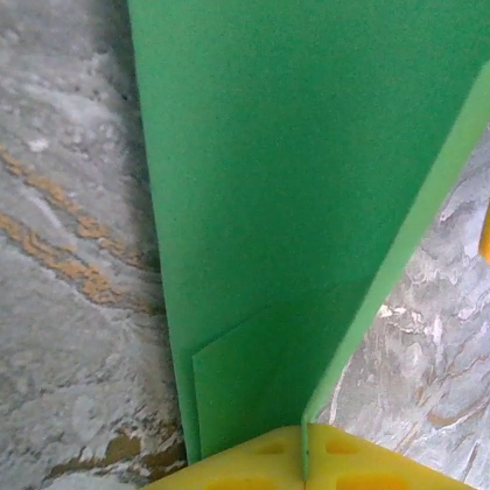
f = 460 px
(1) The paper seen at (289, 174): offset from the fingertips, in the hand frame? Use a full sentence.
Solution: The displacement from the fingertips to the paper seen at (289, 174) in the end-effector frame is 0.002 metres left, 0.055 metres up and 0.007 metres forward.
